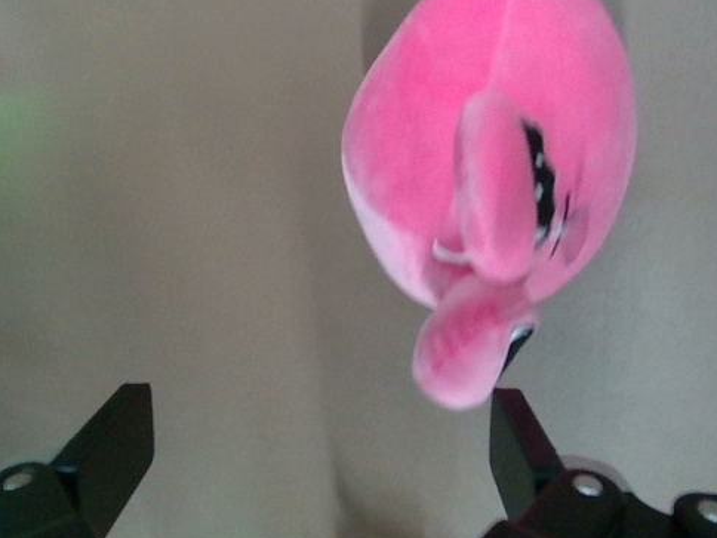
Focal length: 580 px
[request] How far left or right of the fingertips is the toy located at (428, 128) in centimetres? A rough figure will do. Don't use digits.
[reply] Right four centimetres
[request] Looking at this photo, what's the depth of the toy in centimetres? A rough figure will do. Don't use digits.
[reply] Twenty-four centimetres
